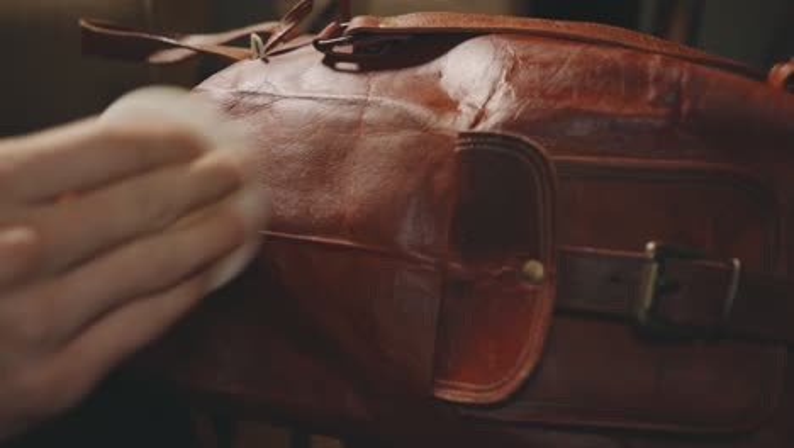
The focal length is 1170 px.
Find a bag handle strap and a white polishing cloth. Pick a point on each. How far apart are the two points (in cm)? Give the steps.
Bag handle strap: pixel (530, 29), depth ≈ 53.5 cm
White polishing cloth: pixel (214, 141), depth ≈ 46.7 cm
Offset in the image plane ≈ 14.5 cm
Depth offset = 53.5 − 46.7 = 6.8 cm
Total distance = √(offset in the image plane² + depth offset²) = √(14.5² + 6.8²) = 16.0 cm
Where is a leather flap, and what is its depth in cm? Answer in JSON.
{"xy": [496, 270], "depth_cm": 49.9}
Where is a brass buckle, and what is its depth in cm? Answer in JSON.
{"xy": [664, 284], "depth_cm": 47.6}
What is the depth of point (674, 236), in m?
0.49
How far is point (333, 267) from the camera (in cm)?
51.8
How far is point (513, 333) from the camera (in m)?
0.50
